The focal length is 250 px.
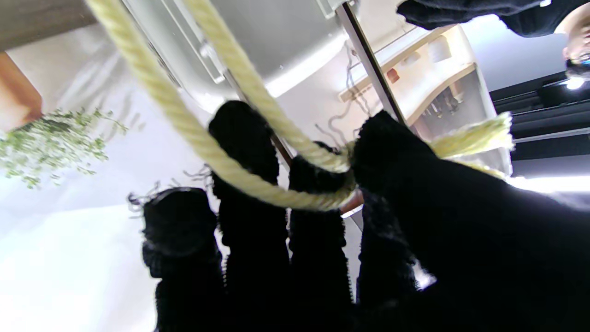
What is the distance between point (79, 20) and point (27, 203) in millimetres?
334

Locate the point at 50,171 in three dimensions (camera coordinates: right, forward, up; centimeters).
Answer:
(-41.9, 43.1, -0.2)

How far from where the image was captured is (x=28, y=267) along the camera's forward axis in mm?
389

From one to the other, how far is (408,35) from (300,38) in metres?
0.742

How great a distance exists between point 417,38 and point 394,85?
207 millimetres

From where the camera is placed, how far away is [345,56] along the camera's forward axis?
0.671 m

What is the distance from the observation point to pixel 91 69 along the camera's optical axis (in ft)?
1.545

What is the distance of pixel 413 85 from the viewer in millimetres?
810

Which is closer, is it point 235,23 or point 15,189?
point 235,23

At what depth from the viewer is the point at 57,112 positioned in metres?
0.445

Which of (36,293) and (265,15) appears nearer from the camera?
(265,15)

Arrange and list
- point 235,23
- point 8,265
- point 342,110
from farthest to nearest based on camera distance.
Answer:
point 342,110 → point 8,265 → point 235,23

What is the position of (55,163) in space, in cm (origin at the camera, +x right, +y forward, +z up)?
(-41.7, 43.6, 1.1)

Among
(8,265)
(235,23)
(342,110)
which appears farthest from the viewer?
(342,110)

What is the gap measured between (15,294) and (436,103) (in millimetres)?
1122

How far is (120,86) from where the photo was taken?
489mm

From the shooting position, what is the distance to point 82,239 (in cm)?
42.9

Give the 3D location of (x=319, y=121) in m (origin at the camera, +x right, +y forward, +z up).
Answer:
(0.066, 0.631, 0.123)

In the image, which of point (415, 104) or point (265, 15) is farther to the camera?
point (415, 104)

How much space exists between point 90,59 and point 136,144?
17.8 cm

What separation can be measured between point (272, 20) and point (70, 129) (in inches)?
17.72

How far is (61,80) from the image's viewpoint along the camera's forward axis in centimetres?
45.1

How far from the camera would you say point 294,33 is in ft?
0.761
